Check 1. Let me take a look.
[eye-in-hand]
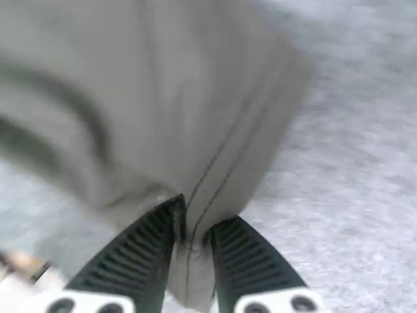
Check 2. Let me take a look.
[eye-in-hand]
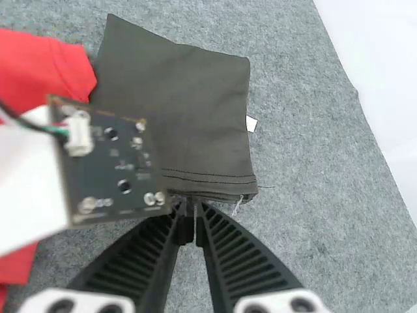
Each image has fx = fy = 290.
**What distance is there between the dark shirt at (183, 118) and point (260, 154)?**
0.107 m.

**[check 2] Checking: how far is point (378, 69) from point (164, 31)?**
0.316 m.

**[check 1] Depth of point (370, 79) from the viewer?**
0.153 m.

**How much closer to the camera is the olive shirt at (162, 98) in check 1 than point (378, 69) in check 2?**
0.288 m.

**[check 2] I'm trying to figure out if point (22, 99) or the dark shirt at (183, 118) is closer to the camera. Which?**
Point (22, 99).

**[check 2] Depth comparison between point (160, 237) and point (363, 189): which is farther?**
Point (363, 189).

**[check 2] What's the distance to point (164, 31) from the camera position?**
0.323 m.

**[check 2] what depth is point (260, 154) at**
0.328 m.

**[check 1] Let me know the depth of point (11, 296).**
0.227 m.

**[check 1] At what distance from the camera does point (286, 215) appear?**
0.197 m.

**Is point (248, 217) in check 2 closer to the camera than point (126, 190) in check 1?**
No.

